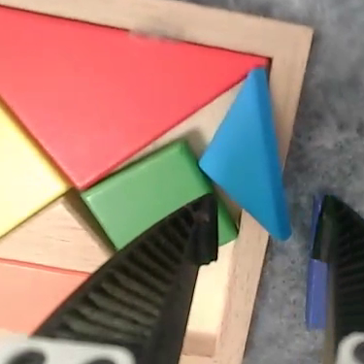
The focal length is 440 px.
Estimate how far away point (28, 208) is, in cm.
13.4
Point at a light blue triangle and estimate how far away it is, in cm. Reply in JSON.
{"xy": [248, 154], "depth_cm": 11.9}
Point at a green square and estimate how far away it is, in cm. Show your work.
Location: (144, 187)
Opposite edges: (98, 222), (196, 161)
Apparent size = √((196 - 98)² + (222 - 161)²) = 115 px
True size ≈ 3.6 cm
Depth = focal length · true size / apparent size = 440 · 3.6 / 115 = 13.8 cm
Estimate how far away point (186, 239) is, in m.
0.107
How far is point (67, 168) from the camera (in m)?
0.131
